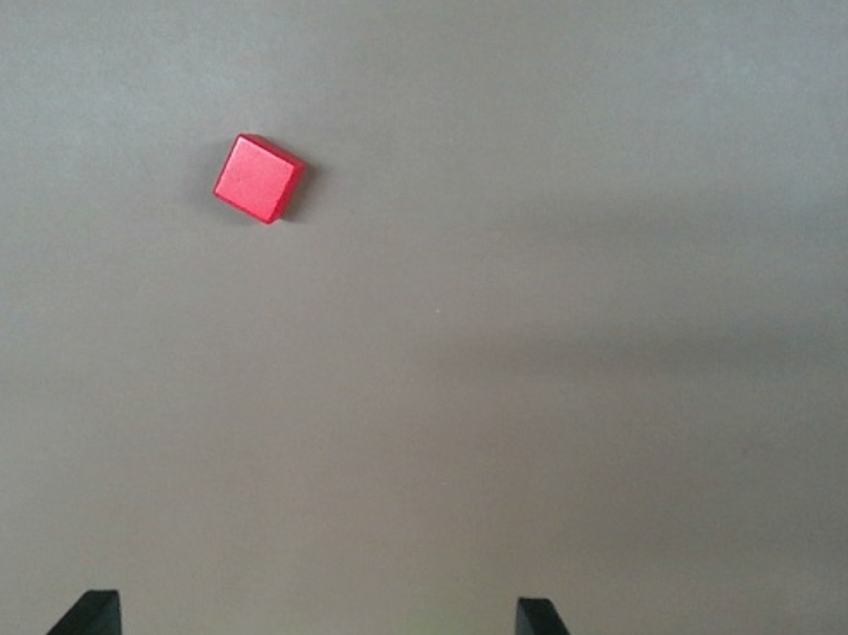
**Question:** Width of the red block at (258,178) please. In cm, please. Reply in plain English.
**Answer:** The real-world width of the red block at (258,178) is close to 5.2 centimeters.

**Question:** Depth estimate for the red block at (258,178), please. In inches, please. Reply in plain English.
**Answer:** The red block at (258,178) sits 19.4 inches from the camera.

